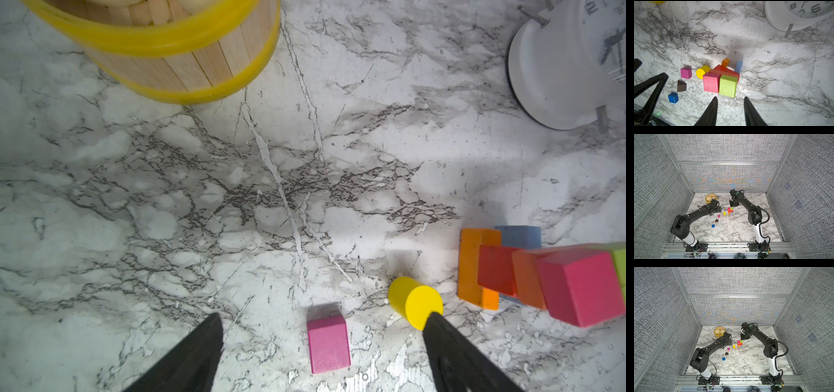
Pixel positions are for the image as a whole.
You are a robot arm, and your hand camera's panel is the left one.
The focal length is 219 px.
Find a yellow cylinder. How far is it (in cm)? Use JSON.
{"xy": [415, 300], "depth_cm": 16.0}
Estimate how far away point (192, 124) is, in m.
0.183
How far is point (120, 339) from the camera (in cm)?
16.1
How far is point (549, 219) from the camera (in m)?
0.215
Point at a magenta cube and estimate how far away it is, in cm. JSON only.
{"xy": [329, 339], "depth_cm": 16.5}
